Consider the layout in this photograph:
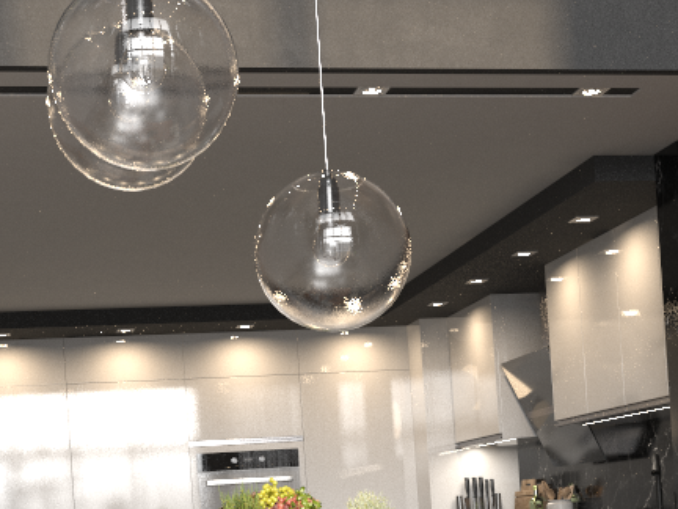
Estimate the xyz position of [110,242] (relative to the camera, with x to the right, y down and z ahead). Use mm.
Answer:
(-1048, -47, 6431)

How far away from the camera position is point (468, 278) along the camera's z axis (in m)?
7.45

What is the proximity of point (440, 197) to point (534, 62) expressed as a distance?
5.38ft

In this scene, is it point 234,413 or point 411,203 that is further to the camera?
point 234,413

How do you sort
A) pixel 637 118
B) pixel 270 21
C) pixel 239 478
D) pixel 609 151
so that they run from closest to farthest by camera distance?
pixel 270 21 < pixel 637 118 < pixel 609 151 < pixel 239 478

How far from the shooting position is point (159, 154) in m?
1.76

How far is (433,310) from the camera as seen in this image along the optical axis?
850 centimetres

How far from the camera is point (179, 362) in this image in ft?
28.6

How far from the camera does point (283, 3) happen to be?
4.25 m

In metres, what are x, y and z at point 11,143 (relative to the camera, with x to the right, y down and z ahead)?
(-1.10, -0.36, 4.78)

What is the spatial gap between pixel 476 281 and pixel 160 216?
218 centimetres

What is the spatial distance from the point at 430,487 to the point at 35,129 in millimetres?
4649

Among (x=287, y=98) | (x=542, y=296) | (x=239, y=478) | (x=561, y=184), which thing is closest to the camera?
(x=287, y=98)

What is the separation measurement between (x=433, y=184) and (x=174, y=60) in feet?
13.4

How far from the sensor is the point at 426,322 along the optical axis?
881 centimetres

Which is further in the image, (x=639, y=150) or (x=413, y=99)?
(x=639, y=150)

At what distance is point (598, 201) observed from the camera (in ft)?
19.0

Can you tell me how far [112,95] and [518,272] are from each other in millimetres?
5797

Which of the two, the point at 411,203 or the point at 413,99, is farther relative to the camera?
the point at 411,203

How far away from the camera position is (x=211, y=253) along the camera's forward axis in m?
6.83

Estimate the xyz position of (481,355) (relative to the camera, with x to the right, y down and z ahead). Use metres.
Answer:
(0.84, 0.60, 8.19)

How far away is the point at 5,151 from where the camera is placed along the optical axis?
486 centimetres

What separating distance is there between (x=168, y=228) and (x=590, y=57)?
240cm
